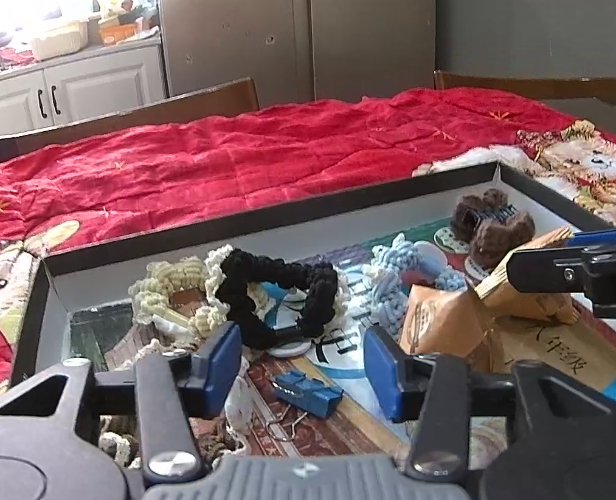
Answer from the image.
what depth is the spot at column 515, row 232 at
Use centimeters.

About 24.0 cm from the camera.

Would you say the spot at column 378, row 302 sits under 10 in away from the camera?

Yes

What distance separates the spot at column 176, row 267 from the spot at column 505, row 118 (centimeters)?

Around 46.1 cm, point to point.

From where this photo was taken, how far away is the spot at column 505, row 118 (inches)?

That's 20.4 in.

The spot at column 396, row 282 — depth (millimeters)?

Somewhere near 214 mm.

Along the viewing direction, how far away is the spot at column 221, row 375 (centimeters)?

It's 11.2 cm away.

